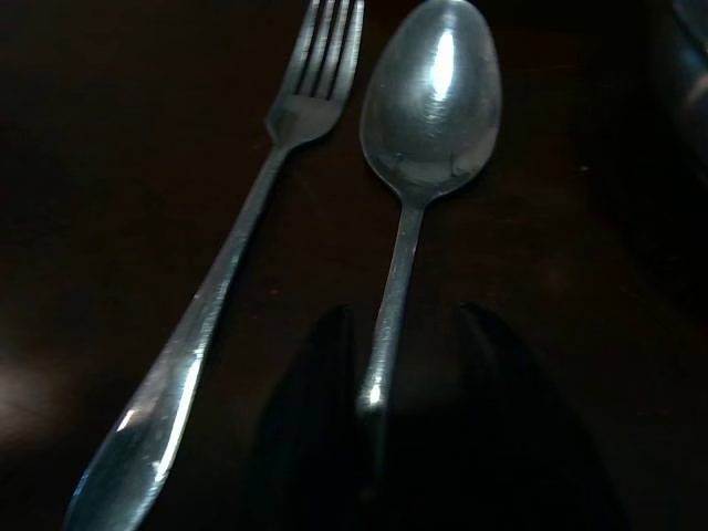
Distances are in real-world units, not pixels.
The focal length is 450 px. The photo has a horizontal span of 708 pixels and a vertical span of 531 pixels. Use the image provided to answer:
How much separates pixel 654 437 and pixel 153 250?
0.134 metres

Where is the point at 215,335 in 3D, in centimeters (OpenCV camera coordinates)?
(-3.3, 1.8, 10.9)

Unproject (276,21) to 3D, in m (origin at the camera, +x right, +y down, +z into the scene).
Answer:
(-0.028, -0.086, 0.161)

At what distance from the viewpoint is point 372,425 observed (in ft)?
0.298

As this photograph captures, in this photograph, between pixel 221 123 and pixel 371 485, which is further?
pixel 221 123

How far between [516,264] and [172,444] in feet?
0.308

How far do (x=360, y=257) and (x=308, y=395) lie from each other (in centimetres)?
5.6

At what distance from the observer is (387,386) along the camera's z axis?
0.318 feet

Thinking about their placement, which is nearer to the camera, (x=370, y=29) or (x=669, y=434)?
(x=669, y=434)

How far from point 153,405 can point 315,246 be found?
55 millimetres

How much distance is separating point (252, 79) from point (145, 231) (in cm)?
6.2

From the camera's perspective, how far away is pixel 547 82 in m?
0.142

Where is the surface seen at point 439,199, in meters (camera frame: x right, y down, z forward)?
(0.022, -0.016, 0.116)

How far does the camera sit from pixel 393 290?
109 millimetres

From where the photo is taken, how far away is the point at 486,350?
8.9 cm

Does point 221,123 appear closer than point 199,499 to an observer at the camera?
No

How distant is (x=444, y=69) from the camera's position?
11.8cm

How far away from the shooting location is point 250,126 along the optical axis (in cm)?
14.2

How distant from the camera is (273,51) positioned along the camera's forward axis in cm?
15.5

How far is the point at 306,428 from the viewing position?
0.068 meters

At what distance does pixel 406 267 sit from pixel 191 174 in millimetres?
72
